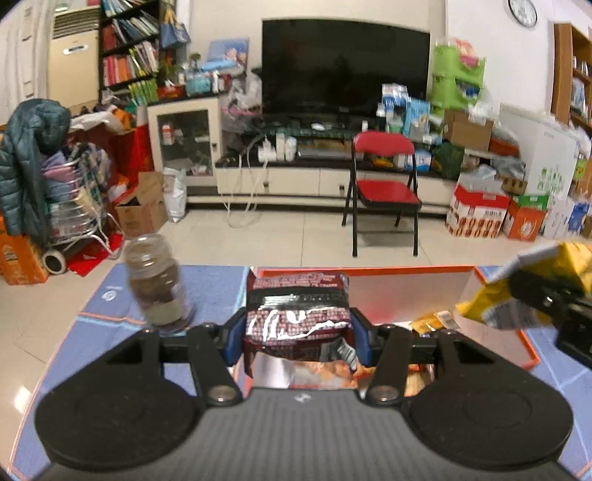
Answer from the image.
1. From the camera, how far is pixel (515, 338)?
0.229 metres or so.
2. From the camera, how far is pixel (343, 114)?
1.530 metres or so.
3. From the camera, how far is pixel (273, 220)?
1.475 metres or so.
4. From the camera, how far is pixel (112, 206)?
1.228 metres or so.
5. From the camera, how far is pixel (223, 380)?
0.065 metres or so.
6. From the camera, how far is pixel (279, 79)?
1.441 metres or so.
